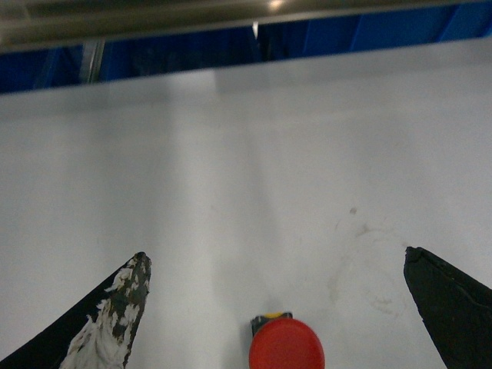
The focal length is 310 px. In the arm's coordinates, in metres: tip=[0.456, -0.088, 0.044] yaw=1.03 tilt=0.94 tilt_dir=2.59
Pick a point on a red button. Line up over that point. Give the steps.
Red button: at (286, 347)
Spot straight below the gripper: (265, 296)
Error right in the picture ≈ 0.007 m
Error up in the picture ≈ -0.029 m
Picture right, in the arm's axes = (cos(yaw), sin(yaw)) = (cos(1.03), sin(1.03)) = (0.515, 0.857)
Picture up, in the arm's axes = (-sin(yaw), cos(yaw)) = (-0.857, 0.515)
Move = error right × picture right + error up × picture up = 0.007 × (0.515, 0.857) + (-0.029) × (-0.857, 0.515) = (0.028, -0.009) m
New position = tip + move = (0.456, -0.088) + (0.028, -0.009) = (0.484, -0.097) m
Length of the move = √(0.028² + (-0.009)²) = 0.029 m
Lined up to begin with (within 0.02 m)? 0.029 ≥ 0.02, so no
